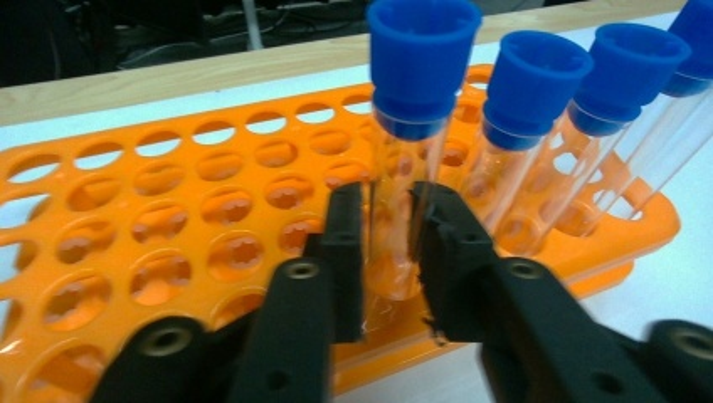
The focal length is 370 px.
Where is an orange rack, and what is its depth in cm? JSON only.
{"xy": [158, 210], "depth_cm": 12.9}
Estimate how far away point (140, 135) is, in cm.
15.4
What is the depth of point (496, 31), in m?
0.39
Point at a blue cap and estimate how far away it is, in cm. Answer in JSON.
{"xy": [422, 29], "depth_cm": 5.7}
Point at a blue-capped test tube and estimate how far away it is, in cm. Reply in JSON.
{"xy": [543, 62], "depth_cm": 6.7}
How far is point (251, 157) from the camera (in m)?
0.15
